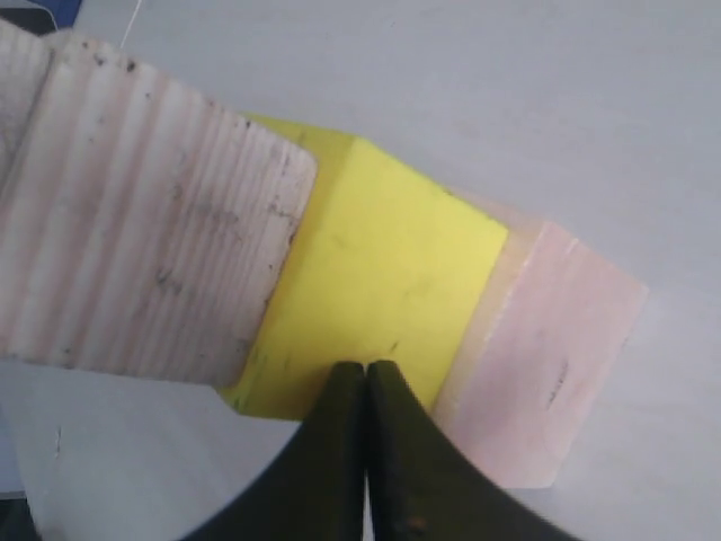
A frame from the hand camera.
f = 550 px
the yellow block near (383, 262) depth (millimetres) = 120
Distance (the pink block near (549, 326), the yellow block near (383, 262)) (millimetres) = 60
